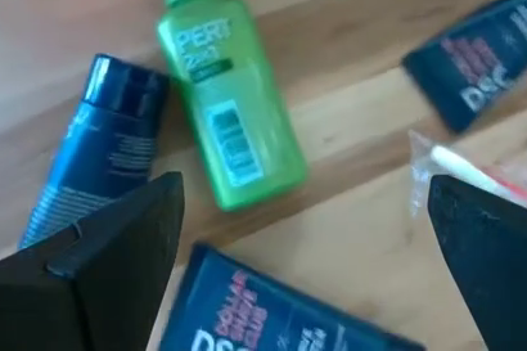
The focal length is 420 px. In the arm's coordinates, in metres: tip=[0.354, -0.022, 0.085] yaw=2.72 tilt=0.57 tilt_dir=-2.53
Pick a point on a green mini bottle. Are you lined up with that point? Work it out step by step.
Green mini bottle: at (228, 81)
Going straight down, the gripper lands at: (257, 191)
Offset right in the picture ≈ -0.012 m
Offset up in the picture ≈ 0.039 m
Picture right, in the arm's axes = (cos(yaw), sin(yaw)) = (cos(2.72), sin(2.72)) = (-0.912, 0.409)
Picture up, in the arm's axes = (-sin(yaw), cos(yaw)) = (-0.409, -0.912)
Move = offset right × picture right + offset up × picture up = -0.012 × (-0.912, 0.409) + 0.039 × (-0.409, -0.912) = (-0.005, -0.040) m
New position = tip + move = (0.354, -0.022) + (-0.005, -0.040) = (0.349, -0.062) m
Length of the move = √((-0.005)² + (-0.040)²) = 0.040 m
Lined up (within 0.02 m)? 0.040 ≥ 0.02, so no
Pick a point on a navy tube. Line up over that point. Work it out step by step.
Navy tube: at (510, 40)
Going straight down, the gripper lands at: (257, 191)
Offset right in the picture ≈ 0.120 m
Offset up in the picture ≈ 0.068 m
Picture right, in the arm's axes = (cos(yaw), sin(yaw)) = (cos(2.72), sin(2.72)) = (-0.912, 0.409)
Picture up, in the arm's axes = (-sin(yaw), cos(yaw)) = (-0.409, -0.912)
Move = offset right × picture right + offset up × picture up = 0.120 × (-0.912, 0.409) + 0.068 × (-0.409, -0.912) = (-0.137, -0.013) m
New position = tip + move = (0.354, -0.022) + (-0.137, -0.013) = (0.217, -0.035) m
Length of the move = √((-0.137)² + (-0.013)²) = 0.138 m
Already lined up (within 0.02 m)? 0.138 ≥ 0.02, so no
